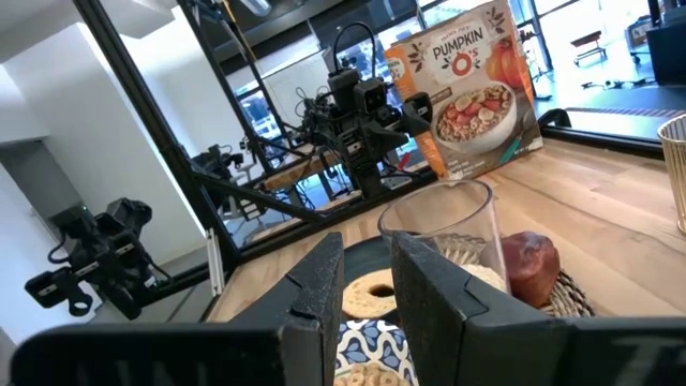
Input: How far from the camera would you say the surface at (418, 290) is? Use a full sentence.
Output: Relative to the camera, the surface at (418, 290) sits at a depth of 83 millimeters.
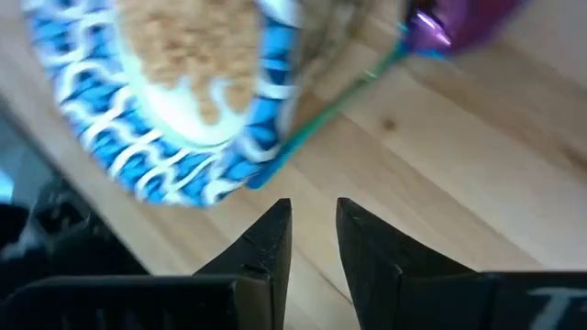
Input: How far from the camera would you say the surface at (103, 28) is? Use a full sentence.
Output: Relative to the camera, the surface at (103, 28) sits at a depth of 166 millimeters.
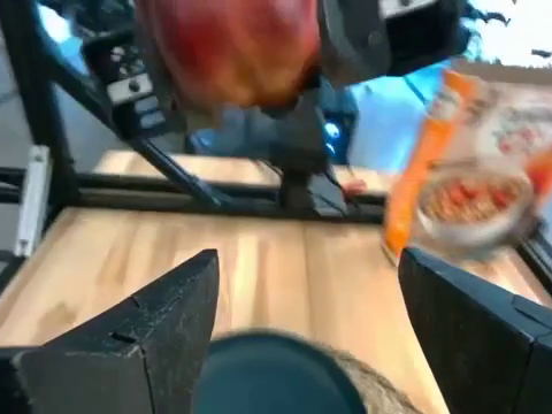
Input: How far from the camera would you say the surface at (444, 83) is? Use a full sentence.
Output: Relative to the camera, the surface at (444, 83) sits at a depth of 398 millimeters.
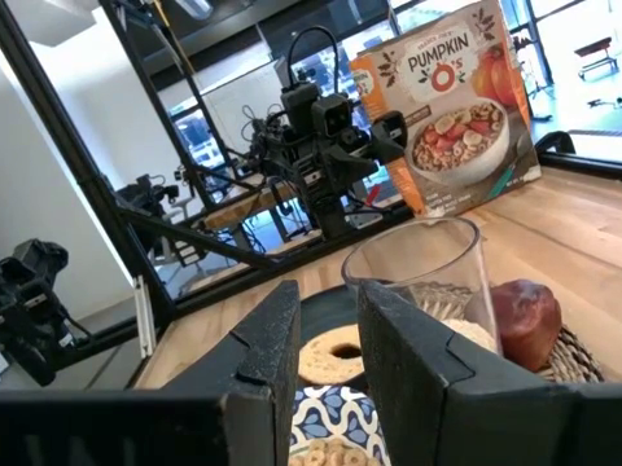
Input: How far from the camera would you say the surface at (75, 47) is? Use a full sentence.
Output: Relative to the camera, the surface at (75, 47) sits at a depth of 3467 millimeters.
